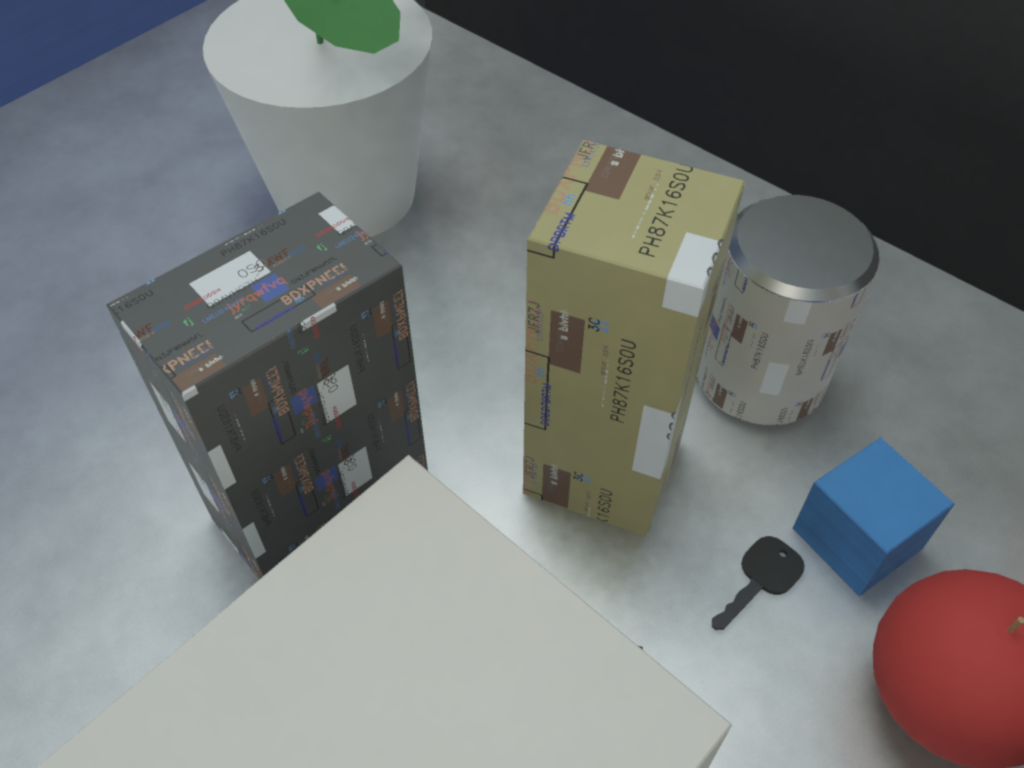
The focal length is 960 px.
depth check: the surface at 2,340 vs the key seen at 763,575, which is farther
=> The surface at 2,340
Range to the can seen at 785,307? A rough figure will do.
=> 462 millimetres
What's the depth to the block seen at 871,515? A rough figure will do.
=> 452 millimetres
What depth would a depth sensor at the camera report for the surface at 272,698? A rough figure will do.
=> 355 millimetres
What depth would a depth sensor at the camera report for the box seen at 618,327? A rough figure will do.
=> 383 millimetres
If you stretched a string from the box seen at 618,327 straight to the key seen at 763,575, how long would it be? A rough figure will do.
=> 174 millimetres
